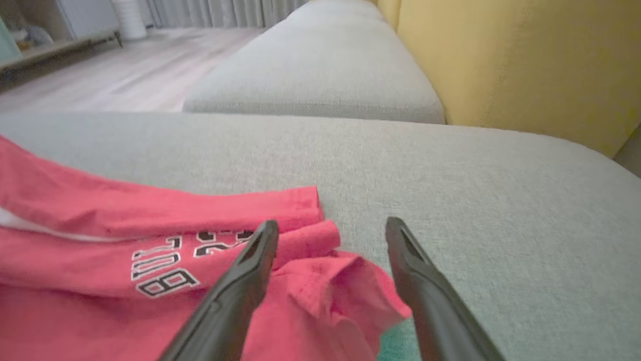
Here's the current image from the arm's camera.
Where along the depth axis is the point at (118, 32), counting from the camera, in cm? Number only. 262.4
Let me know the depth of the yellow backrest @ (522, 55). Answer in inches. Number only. 16.0
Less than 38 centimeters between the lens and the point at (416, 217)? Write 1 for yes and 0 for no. 1
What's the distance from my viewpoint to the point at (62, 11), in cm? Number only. 200.7
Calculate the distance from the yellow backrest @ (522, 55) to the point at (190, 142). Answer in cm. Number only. 48.7
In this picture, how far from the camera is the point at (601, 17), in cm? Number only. 35.0
